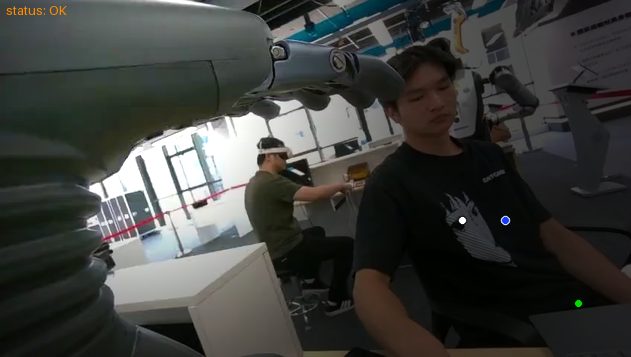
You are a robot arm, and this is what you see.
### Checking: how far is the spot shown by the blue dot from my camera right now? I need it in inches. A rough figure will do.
Approximately 22 inches

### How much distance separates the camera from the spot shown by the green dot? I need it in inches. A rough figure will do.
Approximately 21 inches

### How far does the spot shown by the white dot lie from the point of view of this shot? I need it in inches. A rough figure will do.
Approximately 22 inches

